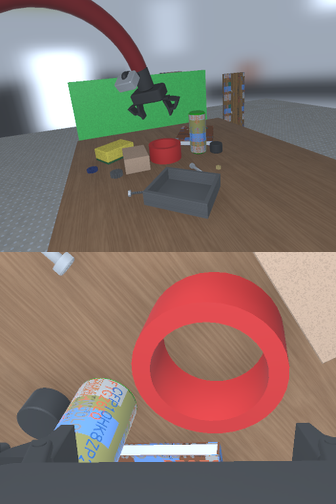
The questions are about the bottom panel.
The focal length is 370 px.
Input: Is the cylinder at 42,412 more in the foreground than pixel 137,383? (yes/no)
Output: no
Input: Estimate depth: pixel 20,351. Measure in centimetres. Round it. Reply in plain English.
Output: Relative to the camera, pixel 20,351 sits at a depth of 31 centimetres.
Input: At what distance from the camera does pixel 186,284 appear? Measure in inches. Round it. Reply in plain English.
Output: The range from the camera to pixel 186,284 is 9 inches.
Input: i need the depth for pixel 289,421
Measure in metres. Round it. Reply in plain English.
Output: From the lens, pixel 289,421 is about 0.30 metres away.
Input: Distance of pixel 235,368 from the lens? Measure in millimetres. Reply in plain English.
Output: The estimated depth of pixel 235,368 from the camera is 284 millimetres.
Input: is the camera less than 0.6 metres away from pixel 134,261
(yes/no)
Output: yes
